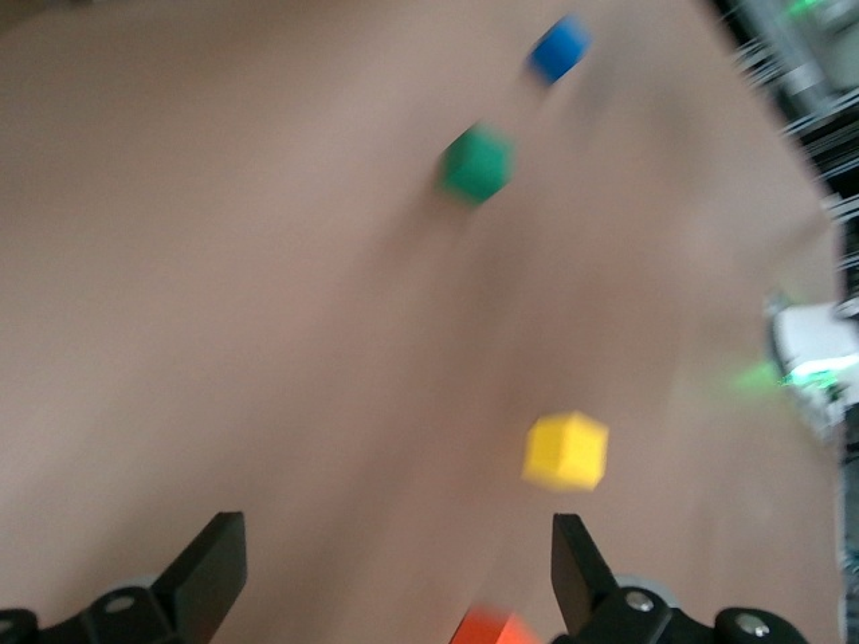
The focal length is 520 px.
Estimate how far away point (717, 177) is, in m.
0.952
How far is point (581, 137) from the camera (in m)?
0.710
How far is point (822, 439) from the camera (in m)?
0.910
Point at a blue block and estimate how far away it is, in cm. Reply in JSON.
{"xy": [557, 47], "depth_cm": 66.8}
